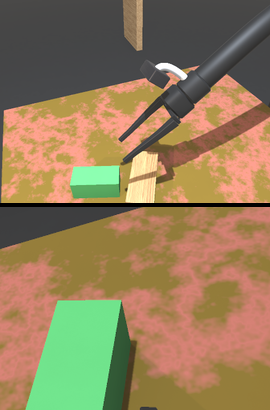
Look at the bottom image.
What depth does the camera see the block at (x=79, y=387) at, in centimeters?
20.9 cm.
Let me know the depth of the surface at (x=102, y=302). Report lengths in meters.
0.248 m.
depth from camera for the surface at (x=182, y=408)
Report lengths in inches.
9.7 in.
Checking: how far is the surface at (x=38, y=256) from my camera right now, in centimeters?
36.4 cm.
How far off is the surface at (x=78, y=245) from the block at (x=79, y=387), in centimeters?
19.0 cm.
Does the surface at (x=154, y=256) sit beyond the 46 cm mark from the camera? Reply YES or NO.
NO.
